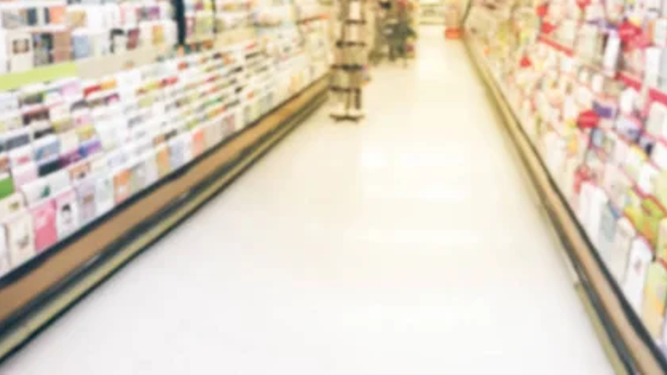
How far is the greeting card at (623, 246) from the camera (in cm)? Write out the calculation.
Edge pixels: (628, 219), (614, 278)
Physical span ≈ 25.3 cm
Span in the image = √((628 − 614)² + (278 − 219)²) = 61 px
Focal length ≈ 640 px
Distance from the camera = focal length × physical span ÷ span in the image = 640 × 25.3 ÷ 61 = 265.4 cm
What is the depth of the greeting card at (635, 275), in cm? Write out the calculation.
Edge pixels: (644, 239), (629, 304)
Physical span ≈ 25.7 cm
Span in the image = √((644 − 629)² + (304 − 239)²) = 67 px
Distance from the camera = focal length × physical span ÷ span in the image = 640 × 25.7 ÷ 67 = 245.5 cm
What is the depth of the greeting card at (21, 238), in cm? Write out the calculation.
Edge pixels: (16, 213), (22, 263)
Physical span ≈ 21.1 cm
Span in the image = √((22 − 16)² + (263 − 213)²) = 50 px
Distance from the camera = focal length × physical span ÷ span in the image = 640 × 21.1 ÷ 50 = 270.1 cm
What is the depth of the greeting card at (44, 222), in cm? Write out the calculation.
Edge pixels: (42, 201), (48, 247)
Physical span ≈ 20.7 cm
Span in the image = √((48 − 42)² + (247 − 201)²) = 46 px
Distance from the camera = focal length × physical span ÷ span in the image = 640 × 20.7 ÷ 46 = 288.0 cm
